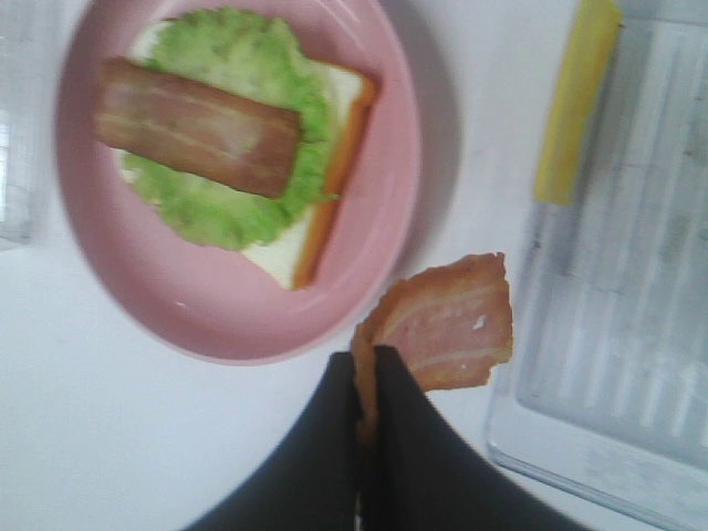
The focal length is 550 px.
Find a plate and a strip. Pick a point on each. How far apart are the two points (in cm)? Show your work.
Plate: at (205, 299), depth: about 29.8 cm
Strip: at (195, 127), depth: about 25.8 cm
Difference across the image: about 8.4 cm
Depth difference = 29.8 - 25.8 = 4.0 cm
Distance = sqrt(difference across the image^2 + depth difference^2) = sqrt(8.4^2 + 4.0^2) = 9.3 cm
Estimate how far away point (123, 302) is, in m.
0.293
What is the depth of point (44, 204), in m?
0.341
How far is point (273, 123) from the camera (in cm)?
24.5
